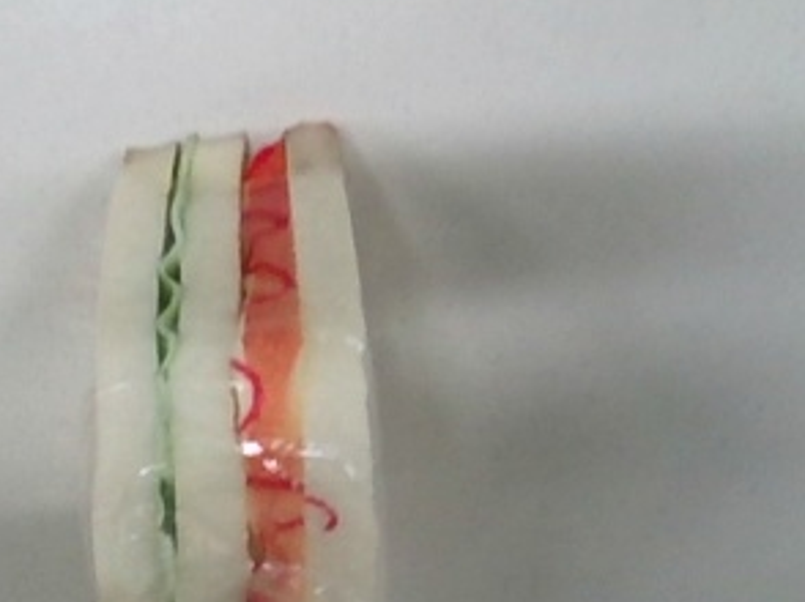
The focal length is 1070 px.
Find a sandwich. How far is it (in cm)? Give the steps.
Position in the image: (231, 515)
Endpoints: (94, 569), (381, 563)
Span in pixels = sqrt((381 - 94)**2 + (569 - 563)**2) = 287 px
Physical span ~ 4.4 cm
Distance = focal length * physical span / span in pixels = 1070 * 4.4 / 287 = 16.4 cm
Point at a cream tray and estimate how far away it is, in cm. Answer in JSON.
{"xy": [726, 190], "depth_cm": 23.1}
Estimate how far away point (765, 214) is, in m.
0.233
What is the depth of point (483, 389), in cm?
24.6
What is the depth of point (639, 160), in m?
0.230
